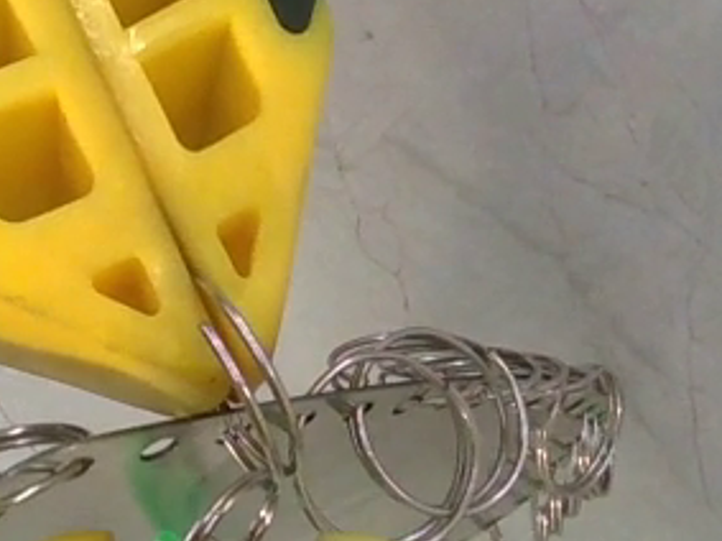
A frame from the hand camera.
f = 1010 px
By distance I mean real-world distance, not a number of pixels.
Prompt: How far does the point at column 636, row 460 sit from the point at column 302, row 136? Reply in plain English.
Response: I get 195 millimeters.

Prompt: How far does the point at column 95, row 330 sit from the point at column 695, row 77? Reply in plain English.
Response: I get 280 millimeters.

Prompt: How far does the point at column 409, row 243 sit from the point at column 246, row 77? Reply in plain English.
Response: I get 201 millimeters.

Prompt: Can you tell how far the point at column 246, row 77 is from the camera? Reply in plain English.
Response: Estimated at 99 millimeters.

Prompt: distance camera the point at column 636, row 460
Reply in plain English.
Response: It's about 270 millimeters away.

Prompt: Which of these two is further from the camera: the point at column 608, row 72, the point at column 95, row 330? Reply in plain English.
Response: That would be the point at column 608, row 72.

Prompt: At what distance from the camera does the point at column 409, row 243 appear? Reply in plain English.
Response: That's 298 millimeters.

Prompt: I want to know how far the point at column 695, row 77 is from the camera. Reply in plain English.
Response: It's about 330 millimeters away.

